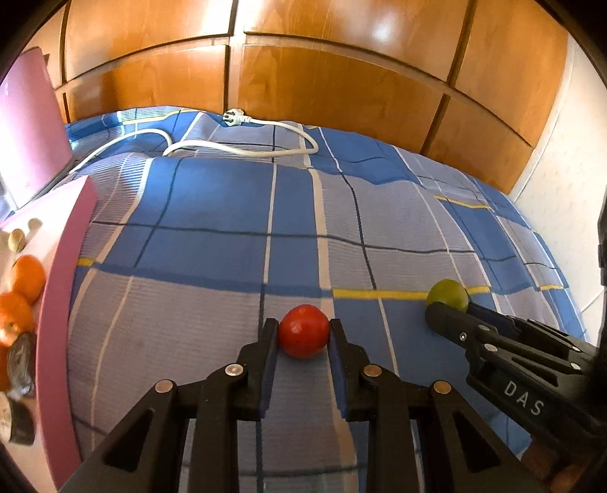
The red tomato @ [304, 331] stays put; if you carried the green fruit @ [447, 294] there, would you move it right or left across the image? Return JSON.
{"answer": "left"}
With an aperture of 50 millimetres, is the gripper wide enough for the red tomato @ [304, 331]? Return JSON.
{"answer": true}
